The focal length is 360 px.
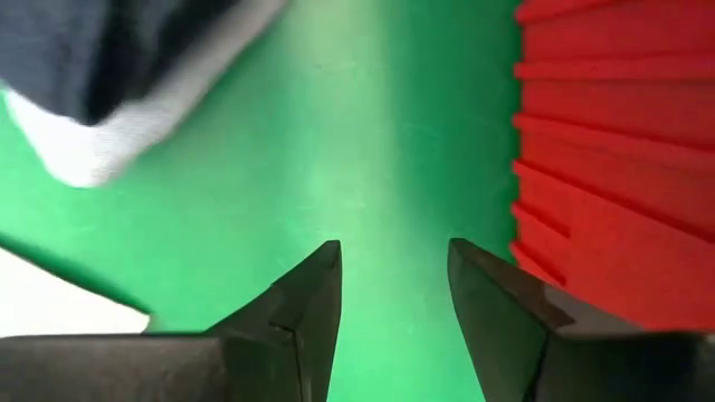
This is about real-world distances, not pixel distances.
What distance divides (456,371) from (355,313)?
0.117 metres

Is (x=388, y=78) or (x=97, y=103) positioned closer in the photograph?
(x=97, y=103)

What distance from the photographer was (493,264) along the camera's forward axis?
3.39 inches

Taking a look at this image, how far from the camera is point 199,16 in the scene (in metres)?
0.156

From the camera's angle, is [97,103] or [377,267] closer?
[97,103]

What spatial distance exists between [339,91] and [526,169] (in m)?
0.130

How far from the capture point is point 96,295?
221 millimetres

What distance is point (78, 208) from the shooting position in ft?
0.675

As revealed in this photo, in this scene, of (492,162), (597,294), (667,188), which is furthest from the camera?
(492,162)

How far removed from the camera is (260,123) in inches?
8.46

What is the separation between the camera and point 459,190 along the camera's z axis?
0.260 meters

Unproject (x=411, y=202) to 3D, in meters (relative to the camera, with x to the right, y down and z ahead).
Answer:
(0.036, 0.000, 0.255)

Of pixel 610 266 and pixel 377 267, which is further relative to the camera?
pixel 377 267

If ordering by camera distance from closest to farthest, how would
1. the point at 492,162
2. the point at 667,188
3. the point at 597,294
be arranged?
the point at 667,188, the point at 597,294, the point at 492,162

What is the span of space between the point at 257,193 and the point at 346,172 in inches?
2.28

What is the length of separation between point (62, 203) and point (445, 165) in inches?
9.16

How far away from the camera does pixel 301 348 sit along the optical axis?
0.062 metres

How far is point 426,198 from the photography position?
256 millimetres

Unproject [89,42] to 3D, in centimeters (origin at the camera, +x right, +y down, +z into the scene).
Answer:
(-10.2, -6.0, 13.6)

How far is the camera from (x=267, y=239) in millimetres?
239

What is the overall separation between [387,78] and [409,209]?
0.089m

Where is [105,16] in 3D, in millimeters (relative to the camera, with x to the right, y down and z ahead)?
(-95, -69, 135)

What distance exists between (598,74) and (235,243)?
21.9 cm
